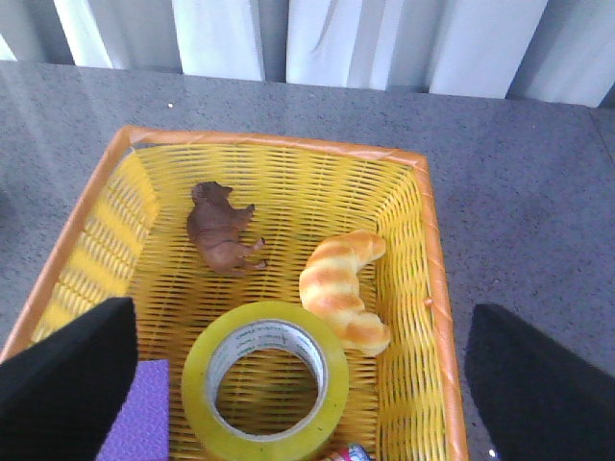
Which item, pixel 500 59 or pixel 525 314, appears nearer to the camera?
pixel 525 314

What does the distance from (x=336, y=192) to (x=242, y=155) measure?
0.319 ft

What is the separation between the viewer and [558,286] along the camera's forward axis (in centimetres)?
44.4

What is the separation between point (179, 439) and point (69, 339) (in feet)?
0.943

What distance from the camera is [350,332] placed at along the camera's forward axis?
363mm

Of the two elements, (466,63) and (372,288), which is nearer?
(372,288)

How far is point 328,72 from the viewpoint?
0.583 m

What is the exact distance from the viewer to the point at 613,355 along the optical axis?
407mm

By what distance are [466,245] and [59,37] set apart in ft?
1.797

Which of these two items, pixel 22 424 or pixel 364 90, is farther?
pixel 364 90

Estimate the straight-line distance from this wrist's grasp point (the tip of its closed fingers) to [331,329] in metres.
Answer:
0.234

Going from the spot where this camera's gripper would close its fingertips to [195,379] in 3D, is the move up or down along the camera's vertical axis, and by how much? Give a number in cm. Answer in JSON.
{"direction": "down", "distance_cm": 7.5}

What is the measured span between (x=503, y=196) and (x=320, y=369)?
29.7cm

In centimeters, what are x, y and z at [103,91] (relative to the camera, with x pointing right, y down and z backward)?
(-24.1, -15.3, -57.2)

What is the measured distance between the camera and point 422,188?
0.423 meters

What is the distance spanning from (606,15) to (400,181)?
0.299 m

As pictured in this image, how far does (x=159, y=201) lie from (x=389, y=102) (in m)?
0.307

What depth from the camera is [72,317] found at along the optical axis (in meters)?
0.344

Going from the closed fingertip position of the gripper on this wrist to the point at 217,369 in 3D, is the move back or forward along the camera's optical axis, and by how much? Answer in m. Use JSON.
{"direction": "forward", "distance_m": 0.217}

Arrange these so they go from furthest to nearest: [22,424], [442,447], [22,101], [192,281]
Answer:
[22,101]
[192,281]
[442,447]
[22,424]

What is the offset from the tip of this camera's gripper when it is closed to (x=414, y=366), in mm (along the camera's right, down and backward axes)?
(78, 76, -233)

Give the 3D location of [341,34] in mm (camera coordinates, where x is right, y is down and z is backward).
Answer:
(42, -209, -537)

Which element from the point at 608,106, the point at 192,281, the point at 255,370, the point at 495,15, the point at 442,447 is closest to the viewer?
the point at 442,447

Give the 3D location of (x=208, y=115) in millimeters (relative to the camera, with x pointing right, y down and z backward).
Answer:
(-113, -122, -556)

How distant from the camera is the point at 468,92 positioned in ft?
1.970

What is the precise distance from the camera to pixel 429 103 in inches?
23.26

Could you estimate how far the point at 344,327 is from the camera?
0.364 metres
